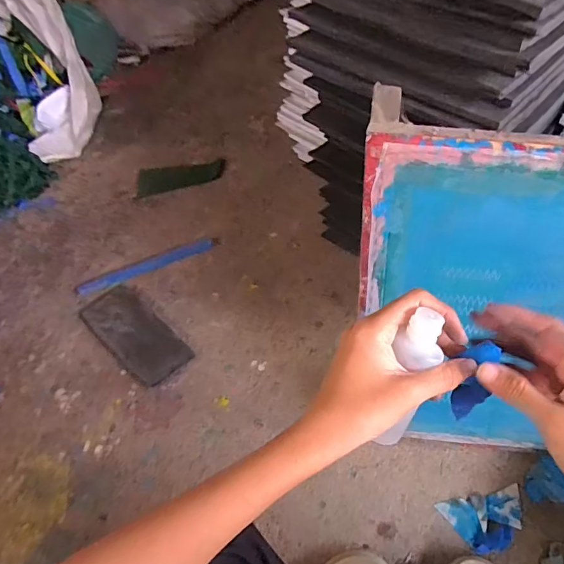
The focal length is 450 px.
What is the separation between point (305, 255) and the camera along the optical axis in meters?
0.970

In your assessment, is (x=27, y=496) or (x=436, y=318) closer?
(x=436, y=318)

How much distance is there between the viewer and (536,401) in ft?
0.751

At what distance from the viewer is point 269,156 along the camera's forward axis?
1.233 metres

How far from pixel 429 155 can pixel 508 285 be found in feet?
0.594

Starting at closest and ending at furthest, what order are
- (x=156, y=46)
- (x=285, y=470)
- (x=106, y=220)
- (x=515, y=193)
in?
(x=285, y=470) < (x=515, y=193) < (x=106, y=220) < (x=156, y=46)

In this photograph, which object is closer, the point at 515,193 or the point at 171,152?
the point at 515,193

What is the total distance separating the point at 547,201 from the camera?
1.461 ft

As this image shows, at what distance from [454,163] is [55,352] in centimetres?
79.5

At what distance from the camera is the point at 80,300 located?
0.991 metres

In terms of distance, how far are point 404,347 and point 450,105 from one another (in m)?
0.352

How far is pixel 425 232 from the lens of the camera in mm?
501

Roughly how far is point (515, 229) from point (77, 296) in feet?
2.776

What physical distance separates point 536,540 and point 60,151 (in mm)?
1338

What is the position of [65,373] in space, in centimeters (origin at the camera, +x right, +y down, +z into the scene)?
(-38.5, 17.6, 89.0)

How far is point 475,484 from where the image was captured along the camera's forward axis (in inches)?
24.74

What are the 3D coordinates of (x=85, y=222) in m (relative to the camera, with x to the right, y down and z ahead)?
(-0.417, -0.117, 1.126)

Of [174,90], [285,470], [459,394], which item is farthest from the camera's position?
[174,90]

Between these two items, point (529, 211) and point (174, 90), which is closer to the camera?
point (529, 211)

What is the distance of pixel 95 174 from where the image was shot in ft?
4.061

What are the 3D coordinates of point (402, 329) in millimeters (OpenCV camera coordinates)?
(76, 30, 271)

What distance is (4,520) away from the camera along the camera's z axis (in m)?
0.736

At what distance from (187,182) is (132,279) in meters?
0.310
